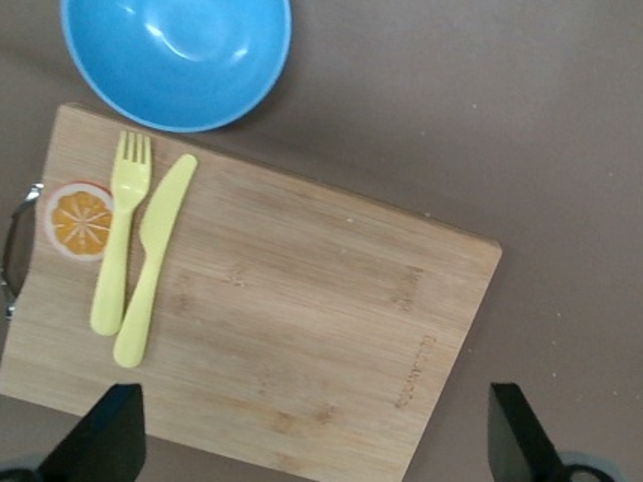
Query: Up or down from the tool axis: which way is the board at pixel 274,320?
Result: To aim directly at the board at pixel 274,320, the end effector must shift, in its own frame, down.
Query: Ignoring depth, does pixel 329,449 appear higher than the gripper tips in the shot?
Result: No.
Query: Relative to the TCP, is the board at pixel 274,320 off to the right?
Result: no
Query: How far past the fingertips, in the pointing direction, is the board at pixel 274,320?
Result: The fingertips would draw level with the board at pixel 274,320 after a forward move of 10.6 in.
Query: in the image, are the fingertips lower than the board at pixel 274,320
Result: Yes.
